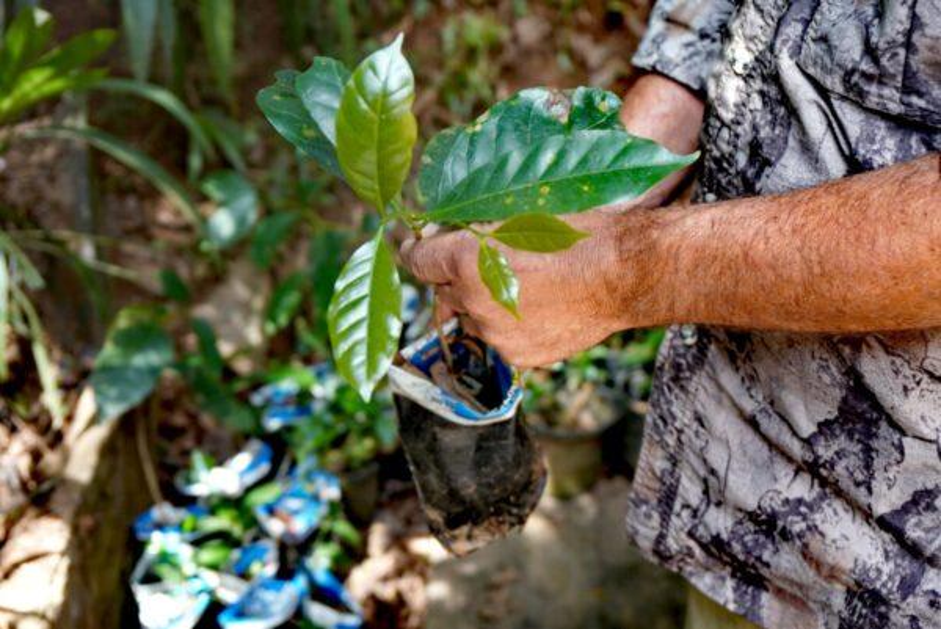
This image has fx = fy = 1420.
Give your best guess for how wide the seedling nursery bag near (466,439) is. Roughly 8.2 centimetres.
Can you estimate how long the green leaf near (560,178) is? Probably 14.1 centimetres.
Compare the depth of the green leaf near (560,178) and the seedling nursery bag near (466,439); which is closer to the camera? It's the green leaf.
